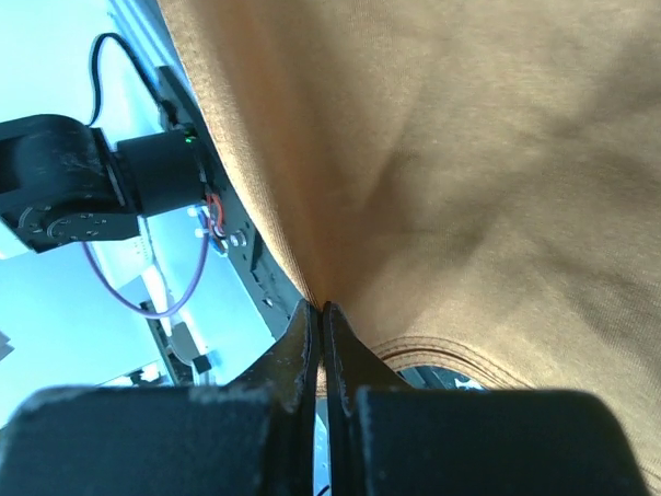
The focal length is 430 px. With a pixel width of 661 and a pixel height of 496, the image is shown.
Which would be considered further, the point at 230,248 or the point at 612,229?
the point at 230,248

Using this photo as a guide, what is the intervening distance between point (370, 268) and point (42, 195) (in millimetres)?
220

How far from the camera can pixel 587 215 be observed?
129 millimetres

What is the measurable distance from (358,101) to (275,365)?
12.6cm

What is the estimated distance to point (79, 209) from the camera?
28.5 centimetres

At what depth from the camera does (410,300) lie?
0.623 feet

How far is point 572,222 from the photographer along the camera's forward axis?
133mm

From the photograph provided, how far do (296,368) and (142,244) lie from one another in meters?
0.89

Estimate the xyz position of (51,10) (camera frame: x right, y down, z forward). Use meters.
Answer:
(-0.323, -0.276, 0.493)

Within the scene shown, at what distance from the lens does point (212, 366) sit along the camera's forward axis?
0.70m

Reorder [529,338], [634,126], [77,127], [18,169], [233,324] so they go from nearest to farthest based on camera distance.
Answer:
[634,126] → [529,338] → [18,169] → [77,127] → [233,324]

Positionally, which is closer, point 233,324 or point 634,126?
point 634,126

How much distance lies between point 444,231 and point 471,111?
1.89 inches

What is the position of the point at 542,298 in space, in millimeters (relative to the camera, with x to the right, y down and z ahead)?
(73, 17, 147)

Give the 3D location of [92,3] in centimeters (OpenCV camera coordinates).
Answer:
(-28.5, -29.2, 50.8)

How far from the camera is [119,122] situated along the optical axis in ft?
2.16

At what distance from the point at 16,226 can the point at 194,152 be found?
0.13m

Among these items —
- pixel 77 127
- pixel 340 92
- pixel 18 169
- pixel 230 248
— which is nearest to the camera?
pixel 340 92

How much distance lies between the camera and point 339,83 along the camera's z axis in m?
0.18

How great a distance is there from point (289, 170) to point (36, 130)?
0.700ft

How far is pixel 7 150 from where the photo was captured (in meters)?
0.28

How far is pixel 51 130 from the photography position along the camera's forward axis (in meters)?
0.29

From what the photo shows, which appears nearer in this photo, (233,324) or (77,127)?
(77,127)
